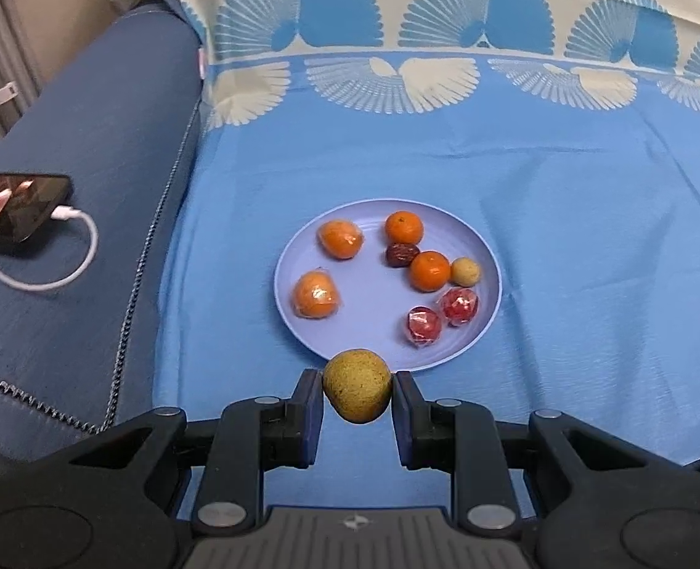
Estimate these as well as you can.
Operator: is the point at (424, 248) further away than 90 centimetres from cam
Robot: No.
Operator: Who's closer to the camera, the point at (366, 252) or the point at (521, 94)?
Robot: point at (366, 252)
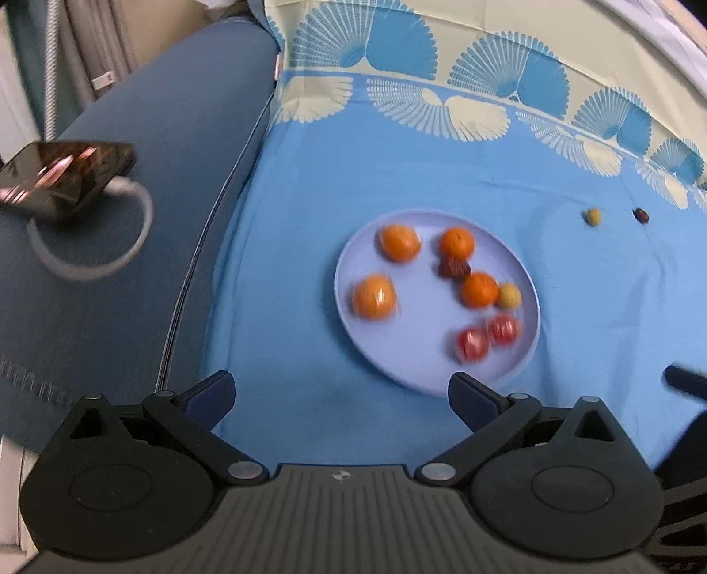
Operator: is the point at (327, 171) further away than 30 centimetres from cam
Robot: Yes.
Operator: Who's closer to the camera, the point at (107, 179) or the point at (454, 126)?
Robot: point at (107, 179)
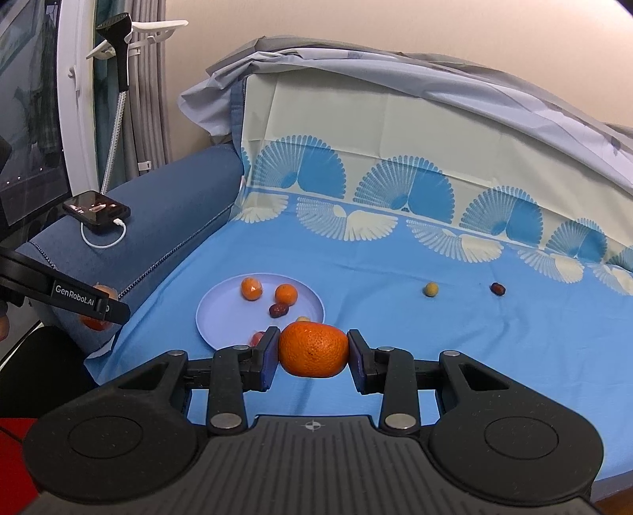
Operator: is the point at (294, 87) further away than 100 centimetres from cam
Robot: No.
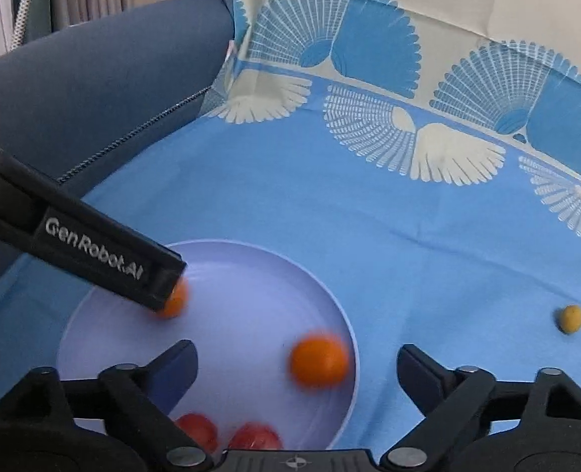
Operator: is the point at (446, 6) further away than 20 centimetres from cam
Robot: Yes.
